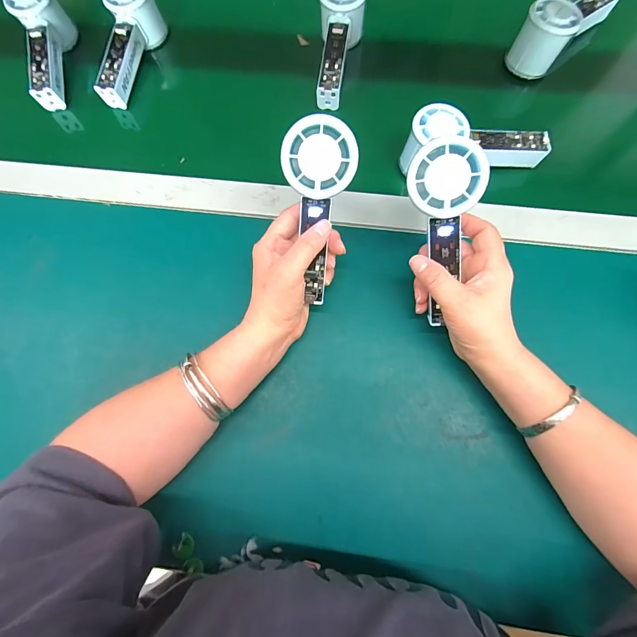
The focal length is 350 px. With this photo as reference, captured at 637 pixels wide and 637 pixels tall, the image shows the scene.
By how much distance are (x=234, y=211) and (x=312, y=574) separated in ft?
1.135

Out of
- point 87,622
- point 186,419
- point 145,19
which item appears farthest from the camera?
point 145,19

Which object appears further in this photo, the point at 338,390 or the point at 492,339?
the point at 338,390

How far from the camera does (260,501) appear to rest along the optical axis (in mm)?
326

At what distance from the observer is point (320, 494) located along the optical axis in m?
0.326

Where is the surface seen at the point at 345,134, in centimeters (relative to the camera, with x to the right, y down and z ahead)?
(2.0, -13.7, 26.3)

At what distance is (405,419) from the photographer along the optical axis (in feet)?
1.120

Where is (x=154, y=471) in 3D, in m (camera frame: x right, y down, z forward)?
(-0.137, 0.128, 0.296)

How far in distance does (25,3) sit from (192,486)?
59.3 centimetres

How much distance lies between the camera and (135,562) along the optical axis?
9.09 inches

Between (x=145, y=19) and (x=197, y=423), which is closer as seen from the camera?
(x=197, y=423)

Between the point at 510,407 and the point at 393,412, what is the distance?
3.93 inches

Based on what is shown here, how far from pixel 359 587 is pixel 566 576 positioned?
0.638 ft

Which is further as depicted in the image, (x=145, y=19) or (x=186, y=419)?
(x=145, y=19)

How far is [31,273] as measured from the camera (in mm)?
386

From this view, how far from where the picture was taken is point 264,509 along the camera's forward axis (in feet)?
1.065

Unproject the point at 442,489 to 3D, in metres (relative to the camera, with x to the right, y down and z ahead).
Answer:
(0.111, 0.154, 0.325)

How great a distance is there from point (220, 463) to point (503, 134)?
1.445 feet

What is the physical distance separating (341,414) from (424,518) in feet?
0.371

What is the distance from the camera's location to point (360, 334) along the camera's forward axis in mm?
359

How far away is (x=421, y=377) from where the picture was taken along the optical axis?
13.79 inches

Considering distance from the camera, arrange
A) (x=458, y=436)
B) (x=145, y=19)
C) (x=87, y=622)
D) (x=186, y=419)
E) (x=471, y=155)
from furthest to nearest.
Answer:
(x=145, y=19)
(x=458, y=436)
(x=186, y=419)
(x=471, y=155)
(x=87, y=622)

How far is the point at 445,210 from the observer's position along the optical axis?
277 millimetres
